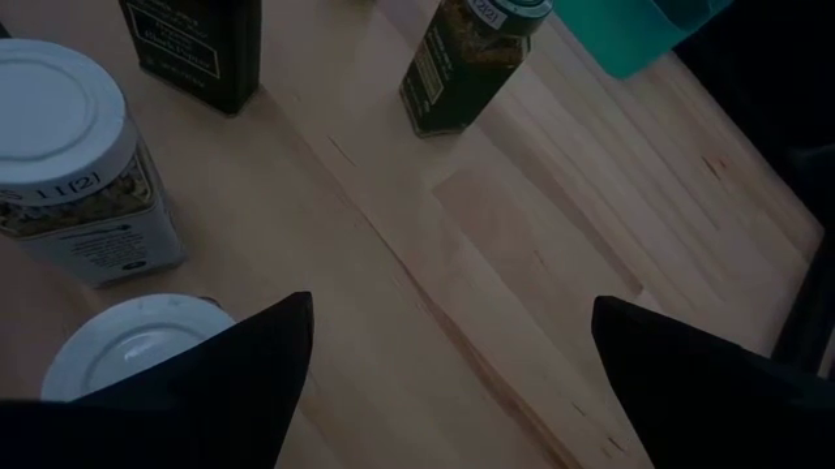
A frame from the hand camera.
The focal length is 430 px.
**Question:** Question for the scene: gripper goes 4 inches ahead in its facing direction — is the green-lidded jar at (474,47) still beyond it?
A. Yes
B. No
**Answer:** A

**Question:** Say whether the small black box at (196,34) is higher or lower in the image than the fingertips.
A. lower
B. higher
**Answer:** B

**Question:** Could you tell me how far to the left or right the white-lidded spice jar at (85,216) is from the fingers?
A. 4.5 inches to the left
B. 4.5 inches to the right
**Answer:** A

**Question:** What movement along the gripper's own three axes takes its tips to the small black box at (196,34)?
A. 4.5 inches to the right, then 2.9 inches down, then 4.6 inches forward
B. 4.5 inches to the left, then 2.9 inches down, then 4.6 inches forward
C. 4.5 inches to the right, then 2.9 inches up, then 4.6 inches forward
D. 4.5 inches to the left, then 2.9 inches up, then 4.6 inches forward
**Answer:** D

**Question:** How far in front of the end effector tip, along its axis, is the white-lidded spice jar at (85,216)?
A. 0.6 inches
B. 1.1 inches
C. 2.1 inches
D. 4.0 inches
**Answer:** B

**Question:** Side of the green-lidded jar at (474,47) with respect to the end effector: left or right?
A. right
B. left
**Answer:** A

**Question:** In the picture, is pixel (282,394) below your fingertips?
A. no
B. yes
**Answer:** B

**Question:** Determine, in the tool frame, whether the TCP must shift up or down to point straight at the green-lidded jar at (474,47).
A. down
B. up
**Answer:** B

